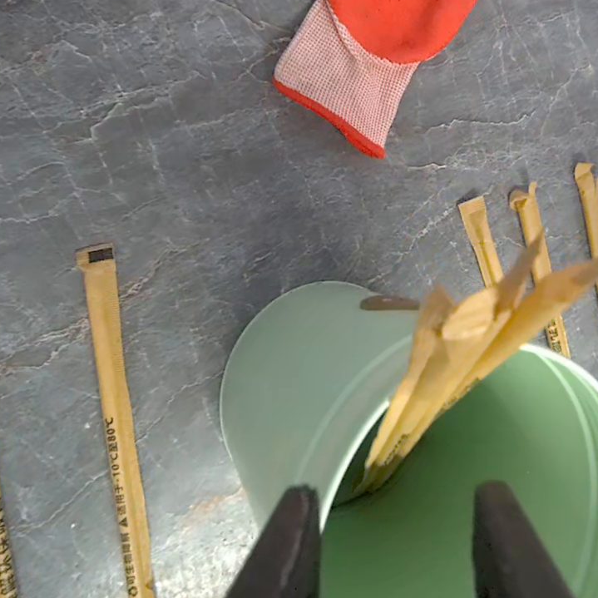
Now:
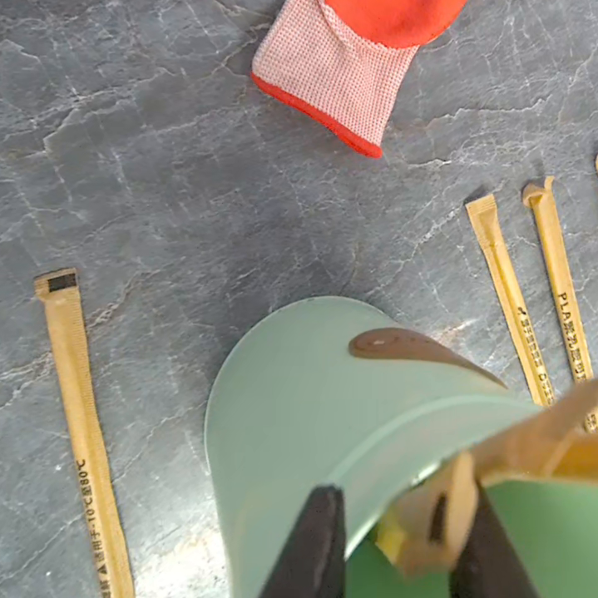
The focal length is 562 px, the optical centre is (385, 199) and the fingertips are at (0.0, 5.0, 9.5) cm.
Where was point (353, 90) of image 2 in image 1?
[361, 97]
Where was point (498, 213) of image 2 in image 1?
[487, 214]
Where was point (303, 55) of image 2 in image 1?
[318, 65]
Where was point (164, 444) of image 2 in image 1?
[183, 409]
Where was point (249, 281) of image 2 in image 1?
[265, 264]
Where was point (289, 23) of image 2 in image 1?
[307, 37]
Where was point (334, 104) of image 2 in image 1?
[345, 108]
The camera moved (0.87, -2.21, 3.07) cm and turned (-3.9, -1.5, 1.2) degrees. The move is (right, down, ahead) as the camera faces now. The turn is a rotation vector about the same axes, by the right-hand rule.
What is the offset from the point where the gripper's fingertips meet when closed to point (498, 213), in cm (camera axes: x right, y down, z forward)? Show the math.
Match in image 1: (487, 214)
Lens distortion: small
Without the rotation = (487, 214) rotated by (3.9, 1.5, -1.2) degrees = (502, 173)
Parallax in y = 173 − 213 = -40 px
Pixels from centre = 173 − 199 = -26 px
Depth = (focal length × move down − pixels from centre × move ahead) ÷ parallax = (562 × (-2.21) − (-26) × 3.07) ÷ (-40) = (-1242.02 − (-79.82)) ÷ (-40) = -1162.2 ÷ (-40) = 29.1 cm
Right of the camera = (x − centre x) × depth ÷ focal length = (498 − 385) × 29.1 ÷ 562 = 5.9 cm
Down from the camera = (y − centre y) × depth ÷ focal length = (213 − 199) × 29.1 ÷ 562 = 0.7 cm
Offset = (right, down, depth) − fingertips = (5.9, 0.7, 29.1) − (0.0, 5.0, 9.5) = (5.9, -4.3, 19.6) cm
Would the fingertips close on that exact spot? no
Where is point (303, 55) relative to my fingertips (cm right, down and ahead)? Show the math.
Match in image 1: (318, 65)
Lens distortion: small
Without the rotation = (318, 65) rotated by (3.9, 1.5, -1.2) degrees = (329, 26)
Parallax in y = 26 − 55 = -29 px
Pixels from centre = 26 − 199 = -173 px
Depth = (focal length × move down − pixels from centre × move ahead) ÷ parallax = (562 × (-2.21) − (-173) × 3.07) ÷ (-29) = (-1242.02 − (-531.11)) ÷ (-29) = -710.91 ÷ (-29) = 24.5 cm
Right of the camera ≈ -3.6 cm
Down from the camera ≈ -5.9 cm
Offset = (right, down, depth) − fingertips = (-3.6, -5.9, 24.5) − (0.0, 5.0, 9.5) = (-3.6, -10.9, 15.0) cm
Would the fingertips close on that exact spot? no
